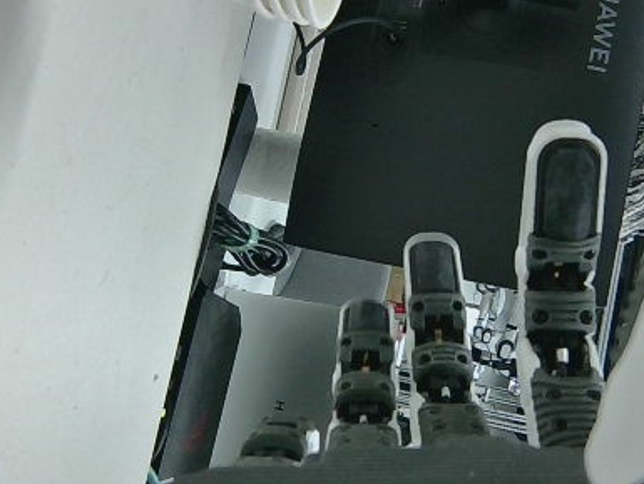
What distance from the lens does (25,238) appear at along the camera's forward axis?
1.135 feet

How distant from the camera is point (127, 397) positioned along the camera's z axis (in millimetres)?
502

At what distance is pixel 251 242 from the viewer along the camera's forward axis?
0.724 meters

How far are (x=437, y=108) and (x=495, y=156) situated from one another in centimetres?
7.4

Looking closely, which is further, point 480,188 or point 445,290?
point 480,188

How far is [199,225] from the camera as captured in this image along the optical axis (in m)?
0.566

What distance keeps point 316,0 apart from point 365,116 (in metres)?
0.487

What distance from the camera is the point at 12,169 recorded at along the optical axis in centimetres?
32.5

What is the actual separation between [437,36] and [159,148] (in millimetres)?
377

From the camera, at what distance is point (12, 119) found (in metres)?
0.317

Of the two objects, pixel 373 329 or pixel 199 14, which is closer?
pixel 373 329

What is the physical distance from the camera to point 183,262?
0.547 metres

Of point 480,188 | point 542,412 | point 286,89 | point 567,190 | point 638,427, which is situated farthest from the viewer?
point 286,89

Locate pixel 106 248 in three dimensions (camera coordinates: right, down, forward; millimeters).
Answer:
(-115, 4, 424)

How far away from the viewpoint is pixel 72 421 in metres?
0.429

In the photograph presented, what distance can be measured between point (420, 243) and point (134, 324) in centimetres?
27.9

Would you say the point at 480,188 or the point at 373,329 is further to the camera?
the point at 480,188

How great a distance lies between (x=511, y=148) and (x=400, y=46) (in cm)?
14.9

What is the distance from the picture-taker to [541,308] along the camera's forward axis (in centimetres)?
20.4

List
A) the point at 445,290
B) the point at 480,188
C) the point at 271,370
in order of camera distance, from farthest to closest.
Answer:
1. the point at 271,370
2. the point at 480,188
3. the point at 445,290

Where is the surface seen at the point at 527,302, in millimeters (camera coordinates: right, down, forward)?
(56, 16, 207)

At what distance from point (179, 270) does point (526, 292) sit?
0.372m

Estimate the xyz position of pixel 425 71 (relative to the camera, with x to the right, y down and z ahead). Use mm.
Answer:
(100, -165, 744)
